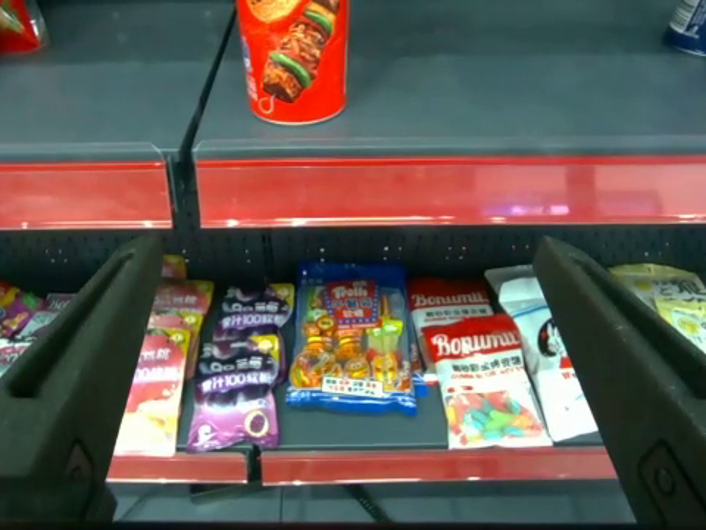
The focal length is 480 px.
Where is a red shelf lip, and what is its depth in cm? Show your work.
Location: (667, 189)
Edge pixels: (491, 156), (492, 223)
Size in pixels = √((492 - 491)² + (223 - 156)²) = 67 px
Real size ≈ 4.6 cm
Depth = focal length · real size / size in pixels = 480 · 4.6 / 67 = 33.0 cm
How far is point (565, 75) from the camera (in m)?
0.376
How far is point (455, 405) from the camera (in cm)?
59.5
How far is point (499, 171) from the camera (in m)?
0.318
